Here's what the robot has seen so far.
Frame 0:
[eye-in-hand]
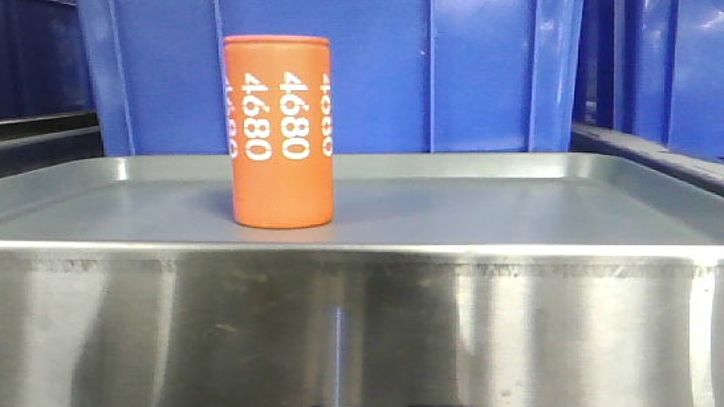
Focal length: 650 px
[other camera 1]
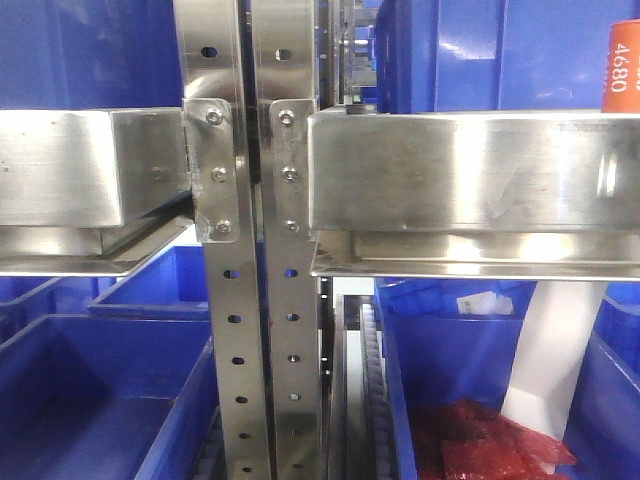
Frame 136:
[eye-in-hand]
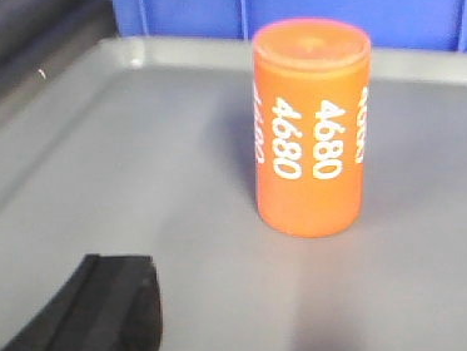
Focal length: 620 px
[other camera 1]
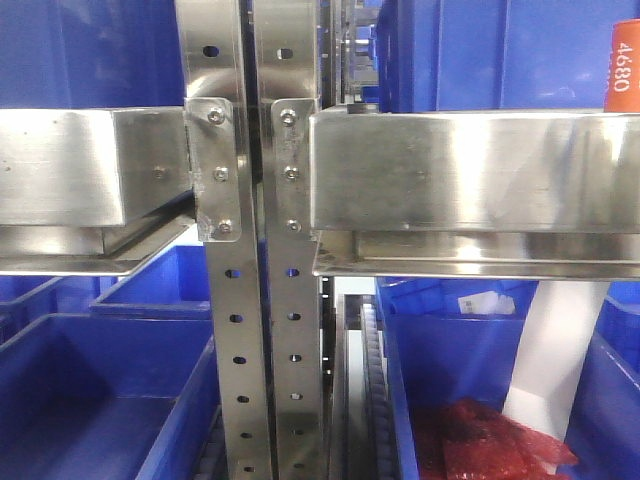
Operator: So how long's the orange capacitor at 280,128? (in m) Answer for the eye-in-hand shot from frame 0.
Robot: 0.080 meters.
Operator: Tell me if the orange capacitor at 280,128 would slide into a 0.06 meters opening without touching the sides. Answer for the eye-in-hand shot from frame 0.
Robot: Yes.
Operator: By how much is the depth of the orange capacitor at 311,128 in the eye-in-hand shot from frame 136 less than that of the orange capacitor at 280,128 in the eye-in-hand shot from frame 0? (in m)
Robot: 0.042 meters.
